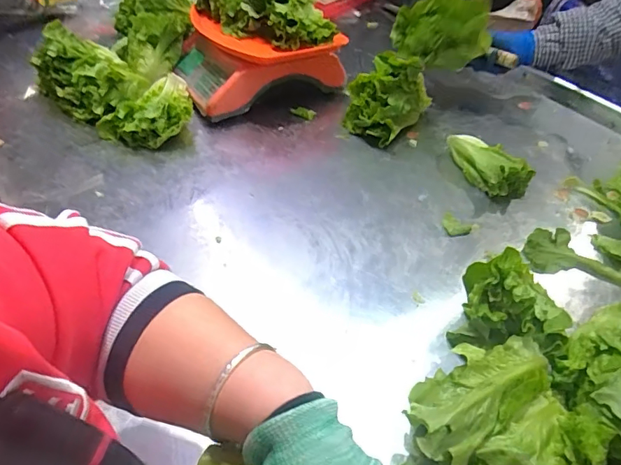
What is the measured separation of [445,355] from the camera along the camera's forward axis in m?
0.539

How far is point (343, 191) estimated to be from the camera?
0.760 meters

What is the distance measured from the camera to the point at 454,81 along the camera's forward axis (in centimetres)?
108.2

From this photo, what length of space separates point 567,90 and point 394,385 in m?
0.874

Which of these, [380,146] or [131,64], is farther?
[131,64]

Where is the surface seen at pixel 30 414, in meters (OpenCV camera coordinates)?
(-0.114, 0.074, 0.203)

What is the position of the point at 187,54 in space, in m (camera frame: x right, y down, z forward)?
(-0.243, -0.354, 0.969)

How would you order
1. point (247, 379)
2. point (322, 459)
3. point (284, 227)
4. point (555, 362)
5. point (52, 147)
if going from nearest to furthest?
point (322, 459)
point (247, 379)
point (555, 362)
point (284, 227)
point (52, 147)

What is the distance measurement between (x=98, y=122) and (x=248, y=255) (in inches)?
16.35

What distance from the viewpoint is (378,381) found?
55.7cm

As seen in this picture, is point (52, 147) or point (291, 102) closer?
point (52, 147)

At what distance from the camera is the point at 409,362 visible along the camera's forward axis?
550 mm

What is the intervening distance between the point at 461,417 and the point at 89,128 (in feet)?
2.525

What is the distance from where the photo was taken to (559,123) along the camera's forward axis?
38.91 inches

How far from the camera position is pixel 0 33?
1191 millimetres

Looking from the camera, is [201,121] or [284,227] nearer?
[284,227]

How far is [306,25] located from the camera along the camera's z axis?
0.864 m

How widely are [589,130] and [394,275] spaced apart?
0.637 metres

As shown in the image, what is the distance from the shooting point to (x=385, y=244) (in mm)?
659

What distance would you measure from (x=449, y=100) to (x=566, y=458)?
87.7 cm

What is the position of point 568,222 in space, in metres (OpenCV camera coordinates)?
(0.392, -0.015, 0.707)

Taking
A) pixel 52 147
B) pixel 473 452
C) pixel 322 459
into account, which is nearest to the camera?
pixel 322 459

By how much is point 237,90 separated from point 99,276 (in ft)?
2.063
